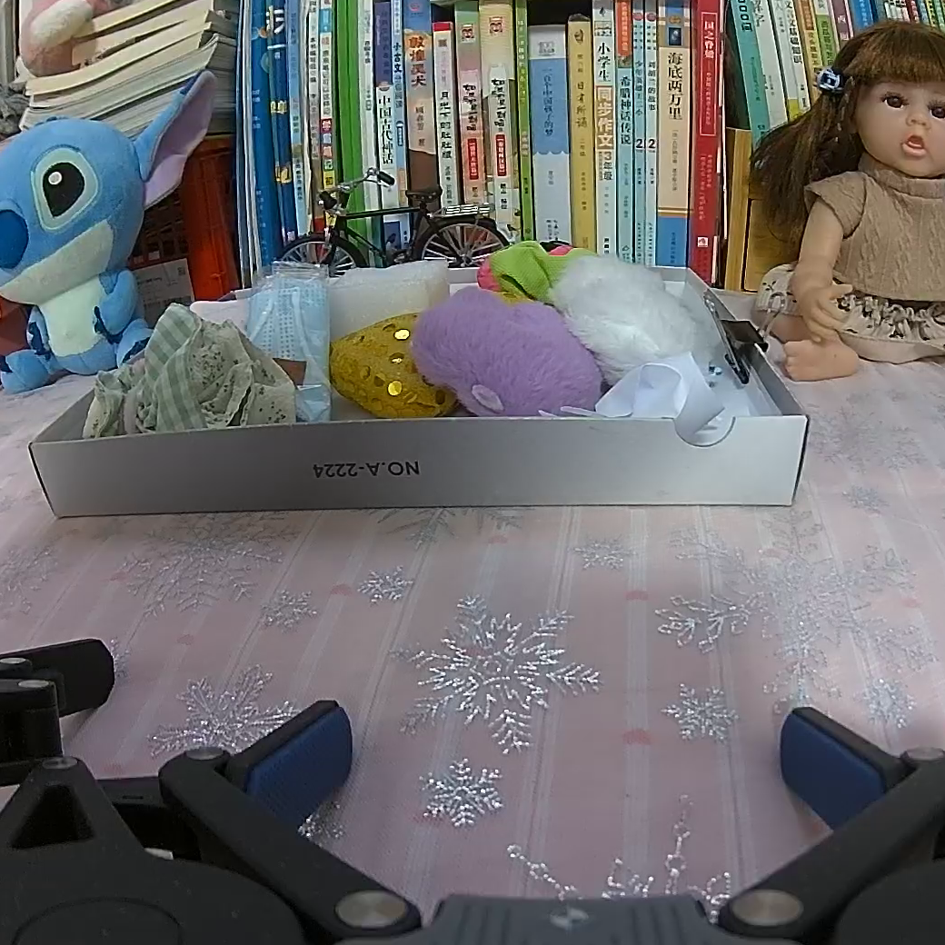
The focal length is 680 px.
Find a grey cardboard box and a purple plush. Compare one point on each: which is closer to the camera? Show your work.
Grey cardboard box: at (350, 462), depth ≈ 21.7 cm
Purple plush: at (512, 360), depth ≈ 24.5 cm
Depths: 21.7 < 24.5
Closer: grey cardboard box
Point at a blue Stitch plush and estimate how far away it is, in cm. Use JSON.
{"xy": [57, 208], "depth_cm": 27.9}
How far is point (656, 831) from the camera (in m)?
0.136
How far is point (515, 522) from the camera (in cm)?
22.2
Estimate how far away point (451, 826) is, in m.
0.137
